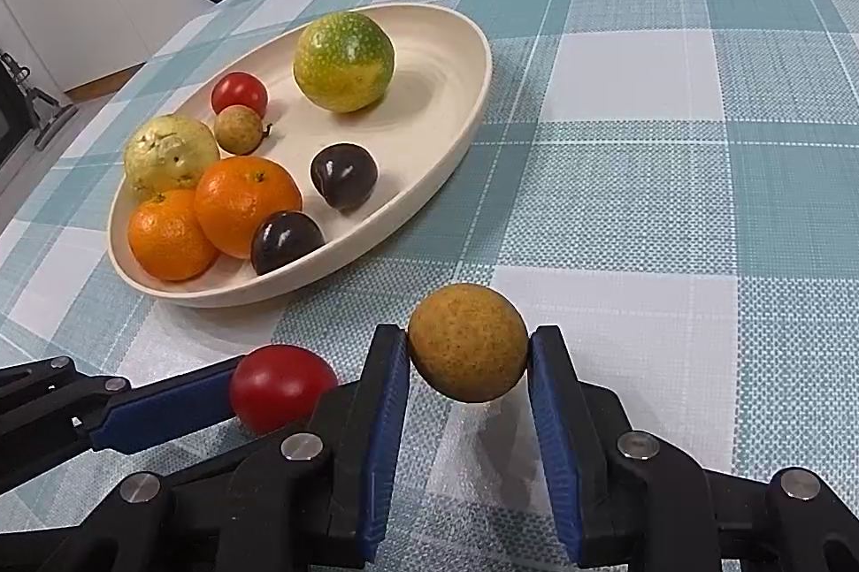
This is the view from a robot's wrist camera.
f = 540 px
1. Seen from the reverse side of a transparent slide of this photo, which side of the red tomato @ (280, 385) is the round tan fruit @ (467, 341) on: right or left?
left
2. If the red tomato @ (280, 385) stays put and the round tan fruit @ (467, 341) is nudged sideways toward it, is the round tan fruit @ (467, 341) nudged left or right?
left
